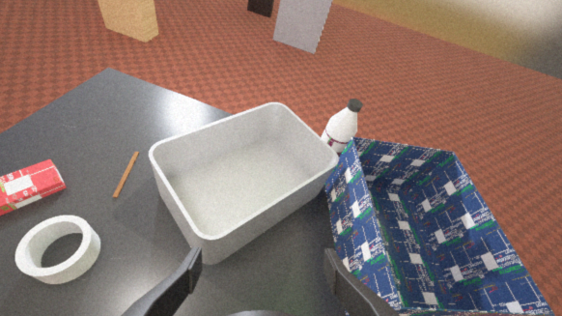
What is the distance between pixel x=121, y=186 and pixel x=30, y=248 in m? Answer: About 0.170 meters
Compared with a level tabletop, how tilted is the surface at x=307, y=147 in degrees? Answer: About 90 deg
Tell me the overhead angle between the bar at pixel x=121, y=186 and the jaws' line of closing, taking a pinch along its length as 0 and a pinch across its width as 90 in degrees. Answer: About 88 deg
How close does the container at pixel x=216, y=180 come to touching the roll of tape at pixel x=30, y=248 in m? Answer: About 0.126 meters
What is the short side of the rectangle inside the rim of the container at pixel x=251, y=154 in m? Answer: About 0.212 meters
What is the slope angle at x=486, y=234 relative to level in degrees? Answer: About 90 deg
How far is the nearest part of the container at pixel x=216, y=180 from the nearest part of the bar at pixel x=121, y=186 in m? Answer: About 0.073 meters
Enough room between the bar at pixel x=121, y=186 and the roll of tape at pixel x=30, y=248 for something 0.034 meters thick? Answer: Yes
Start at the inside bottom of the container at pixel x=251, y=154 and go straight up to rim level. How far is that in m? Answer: About 0.118 meters
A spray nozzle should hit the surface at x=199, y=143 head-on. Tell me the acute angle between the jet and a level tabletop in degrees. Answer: About 0 deg
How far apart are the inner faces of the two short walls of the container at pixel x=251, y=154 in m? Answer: About 0.320 meters
